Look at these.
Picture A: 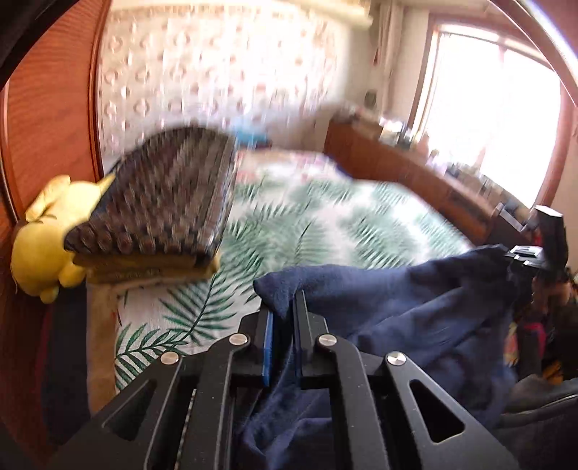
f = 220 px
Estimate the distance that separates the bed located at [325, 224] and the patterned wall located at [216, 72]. 1.91 meters
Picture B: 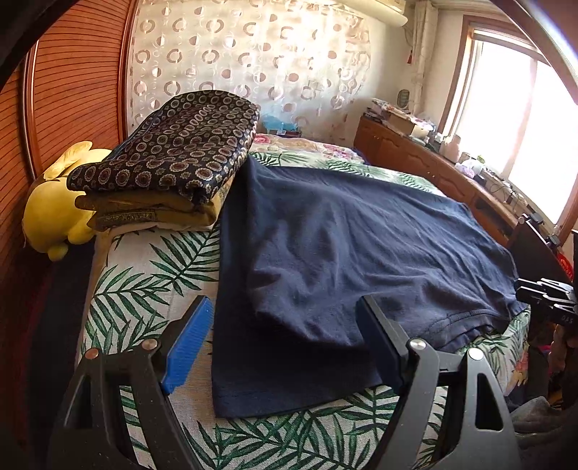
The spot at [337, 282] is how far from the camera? 0.18 meters
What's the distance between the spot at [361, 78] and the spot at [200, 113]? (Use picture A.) 1.73 meters
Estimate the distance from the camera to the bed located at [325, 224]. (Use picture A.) 0.37 meters
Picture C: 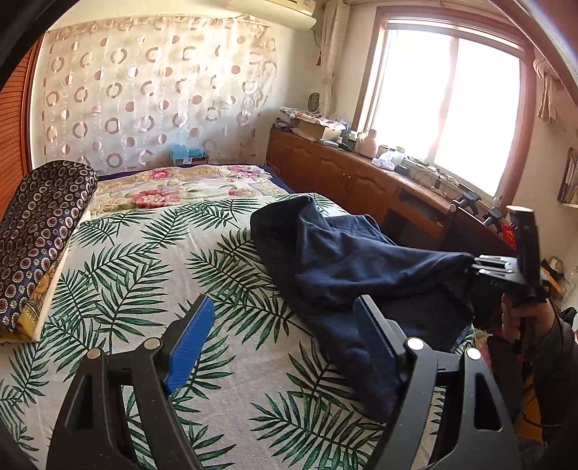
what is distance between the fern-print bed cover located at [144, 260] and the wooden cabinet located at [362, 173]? 1.44 meters
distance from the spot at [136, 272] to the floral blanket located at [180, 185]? 1.00 meters
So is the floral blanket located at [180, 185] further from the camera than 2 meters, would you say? no
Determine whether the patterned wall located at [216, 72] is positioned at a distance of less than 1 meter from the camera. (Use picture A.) no
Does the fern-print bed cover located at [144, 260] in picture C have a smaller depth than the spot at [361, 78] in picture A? yes
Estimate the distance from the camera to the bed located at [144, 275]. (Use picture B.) 0.16 meters
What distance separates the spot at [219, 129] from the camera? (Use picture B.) 0.25 meters
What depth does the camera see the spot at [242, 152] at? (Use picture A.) 1.38 meters
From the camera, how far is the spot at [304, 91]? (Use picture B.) 1.72 meters
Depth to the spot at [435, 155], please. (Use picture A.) 1.33 meters
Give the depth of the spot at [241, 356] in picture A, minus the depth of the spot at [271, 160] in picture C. -2.12 meters
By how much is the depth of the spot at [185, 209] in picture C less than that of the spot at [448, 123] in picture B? 1.01 meters
